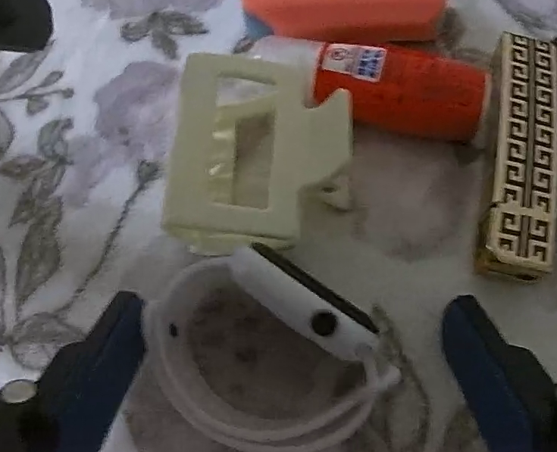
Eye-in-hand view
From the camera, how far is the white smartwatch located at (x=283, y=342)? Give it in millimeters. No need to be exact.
about 127 mm
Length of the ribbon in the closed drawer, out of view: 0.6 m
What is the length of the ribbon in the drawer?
0.6 m
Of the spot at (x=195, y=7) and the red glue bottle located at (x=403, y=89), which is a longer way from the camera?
the spot at (x=195, y=7)
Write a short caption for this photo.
Small everyday items scattered on a flowery fabric.
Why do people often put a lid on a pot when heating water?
A lid keeps heat in, so the water boils faster.
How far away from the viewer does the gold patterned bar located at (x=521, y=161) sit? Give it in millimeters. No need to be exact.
about 119 mm
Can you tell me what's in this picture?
Several small items, including a pale green claw clip, a white band like a watch or fitness tracker, a red tube-like container and a gold-and-black patterned object, lie on a floral cloth, with dark gripper parts at the edges.
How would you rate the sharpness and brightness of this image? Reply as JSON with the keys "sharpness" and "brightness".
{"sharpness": "somewhat soft and blurry", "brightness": "moderate to dim"}
